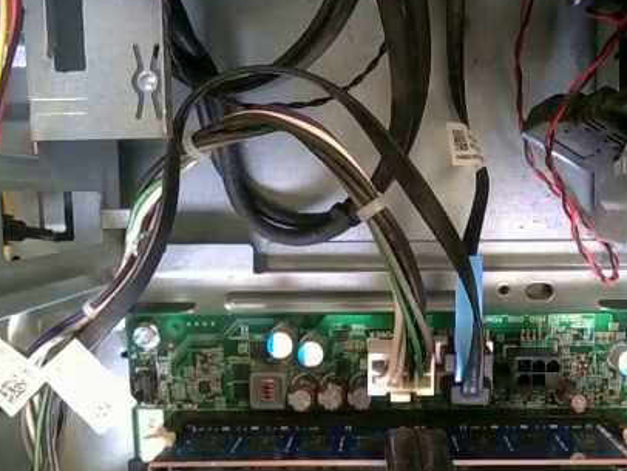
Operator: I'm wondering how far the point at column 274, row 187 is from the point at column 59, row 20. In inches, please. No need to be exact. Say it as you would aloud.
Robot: Three inches.
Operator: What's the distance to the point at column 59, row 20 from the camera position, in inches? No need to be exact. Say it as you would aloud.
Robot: Six inches.
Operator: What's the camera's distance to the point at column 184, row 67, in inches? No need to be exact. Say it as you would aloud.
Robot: Seven inches.
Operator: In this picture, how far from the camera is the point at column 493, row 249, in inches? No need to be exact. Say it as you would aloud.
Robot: Eight inches.
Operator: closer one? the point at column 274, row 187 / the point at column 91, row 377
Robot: The point at column 91, row 377.
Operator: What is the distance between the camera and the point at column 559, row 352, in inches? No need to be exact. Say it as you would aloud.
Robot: Seven inches.
